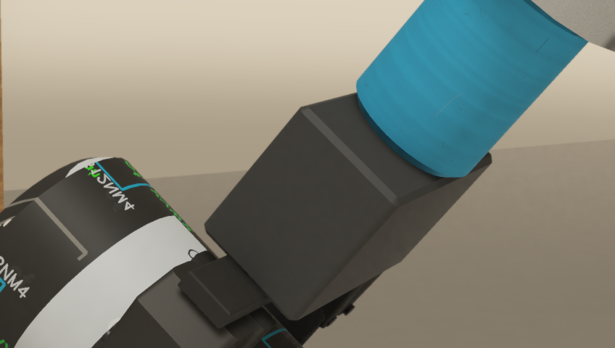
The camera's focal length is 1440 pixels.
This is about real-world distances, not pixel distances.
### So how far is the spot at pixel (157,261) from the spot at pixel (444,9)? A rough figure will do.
It comes to 120 mm.

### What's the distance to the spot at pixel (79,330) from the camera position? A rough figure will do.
423 mm from the camera.

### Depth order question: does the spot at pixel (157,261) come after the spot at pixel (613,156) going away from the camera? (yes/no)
no

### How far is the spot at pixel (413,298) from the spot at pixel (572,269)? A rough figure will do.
approx 536 mm

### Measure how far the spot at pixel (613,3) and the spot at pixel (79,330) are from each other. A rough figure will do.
Close to 180 mm.

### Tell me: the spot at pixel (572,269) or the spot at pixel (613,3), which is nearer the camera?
Going with the spot at pixel (613,3).

